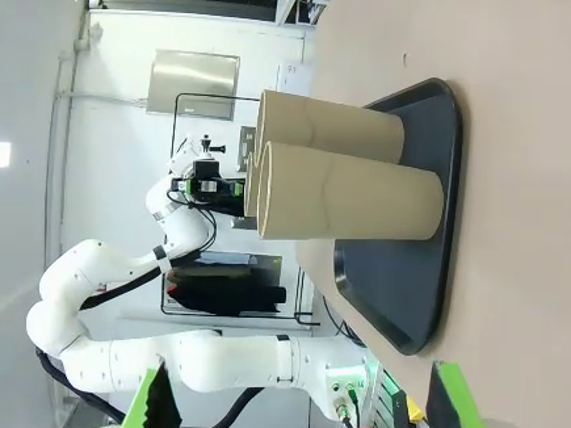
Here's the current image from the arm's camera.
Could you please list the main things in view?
In view are tan cups, a black tray, a light tan tabletop, a white robot arm and a white wall.
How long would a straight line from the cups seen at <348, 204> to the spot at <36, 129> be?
3.71m
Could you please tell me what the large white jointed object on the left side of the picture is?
It is a robot arm.
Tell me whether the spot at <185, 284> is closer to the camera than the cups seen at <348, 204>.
no
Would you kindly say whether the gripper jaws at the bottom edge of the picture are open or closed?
The gripper jaws are open, with a wide gap between them.
